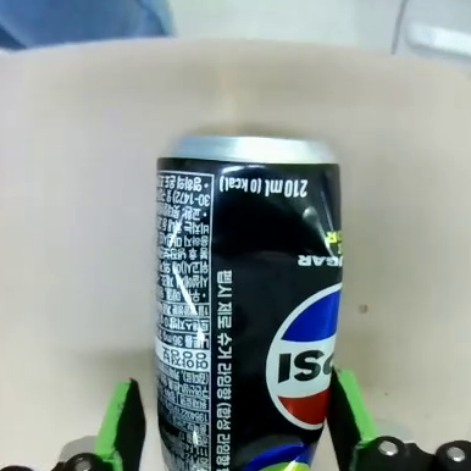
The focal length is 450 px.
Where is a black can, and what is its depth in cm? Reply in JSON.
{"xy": [248, 204], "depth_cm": 11.0}
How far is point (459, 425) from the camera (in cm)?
18.0
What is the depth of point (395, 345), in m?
0.168
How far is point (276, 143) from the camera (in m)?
0.109
